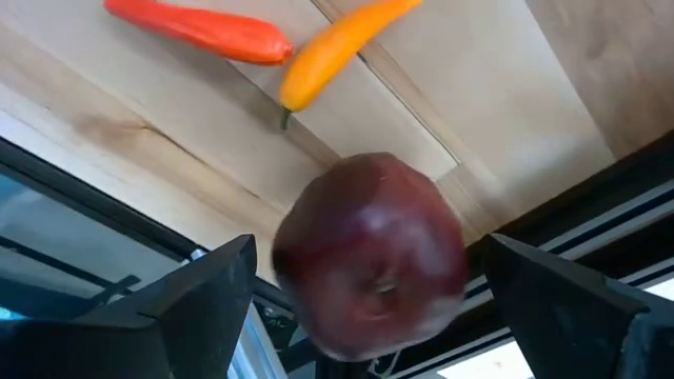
<question>If a robot mixed up left and right and fetched what it thought was the left one of the red pepper at pixel <201, 33> and the orange pepper at pixel <337, 47> in this image, which would it bring, the red pepper at pixel <201, 33> or the orange pepper at pixel <337, 47>?</question>
<answer>The orange pepper</answer>
<question>After an up-down flip of the picture, where would the red pepper at pixel <201, 33> sit relative to the dark red apple at pixel <369, 232>: right or left?</question>
<answer>Left</answer>
<question>Compared with the red pepper at pixel <201, 33>, does the dark red apple at pixel <369, 232> have more room between it and the photo's top edge?</question>
<answer>Yes</answer>
